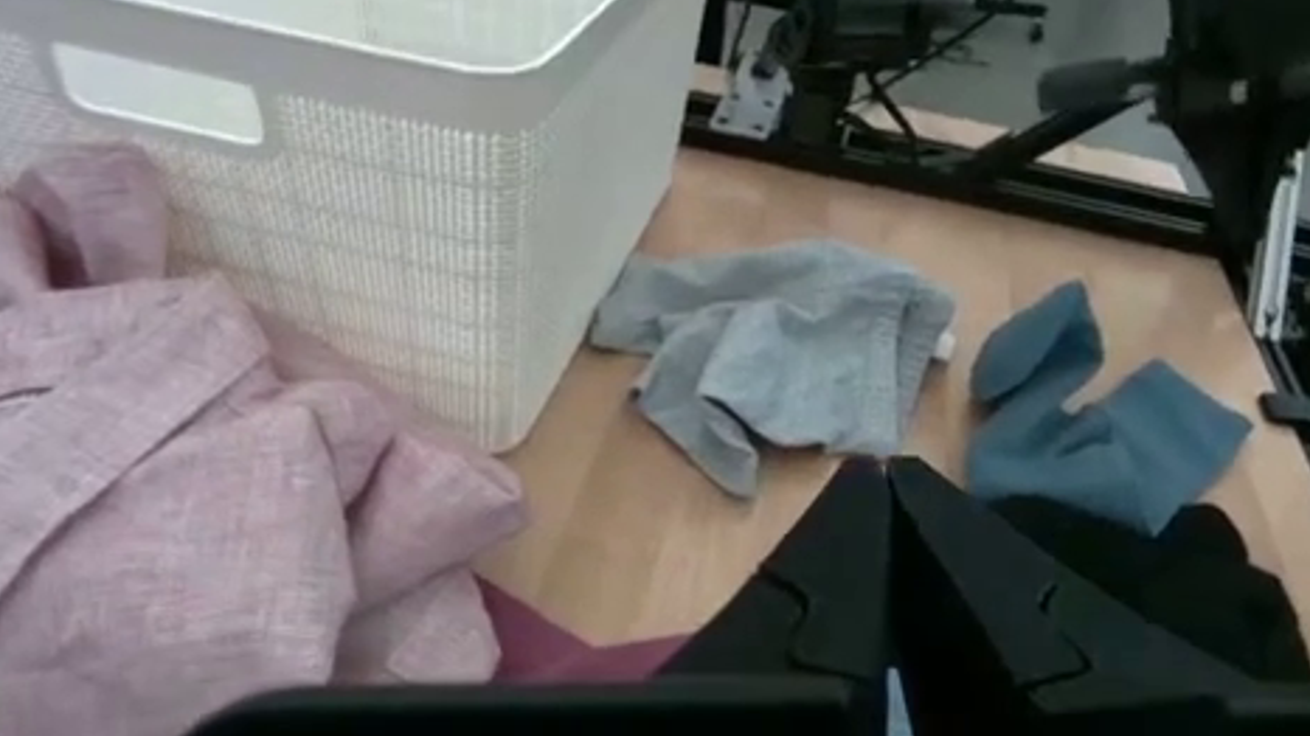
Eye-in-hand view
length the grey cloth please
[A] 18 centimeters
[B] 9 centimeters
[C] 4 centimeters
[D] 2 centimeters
[A] 18 centimeters
